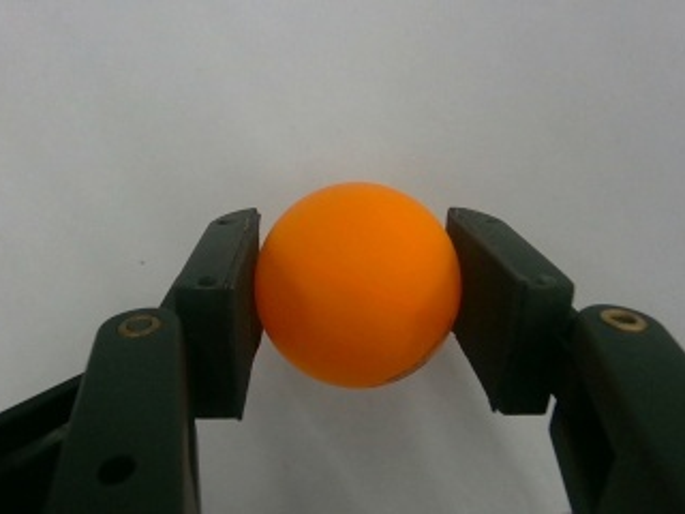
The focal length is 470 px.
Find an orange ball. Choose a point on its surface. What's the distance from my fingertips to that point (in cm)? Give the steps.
Where the fingertips would meet: pixel (357, 283), depth ~ 11.2 cm
Orange ball: pixel (356, 273), depth ~ 8.7 cm
Ahead = object depth - fingertip depth = 8.7 - 11.2 = -2.5 cm
Right of the fingertips ~ -0.2 cm
Down from the fingertips ~ -0.3 cm
Straight-line distance = sqrt(ahead**2 + right**2 + down**2) = sqrt((-2.5)**2 + (-0.2)**2 + (-0.3)**2) = 2.5 cm
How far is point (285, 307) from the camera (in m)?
0.091
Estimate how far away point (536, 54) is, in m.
0.134
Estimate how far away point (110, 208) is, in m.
0.140
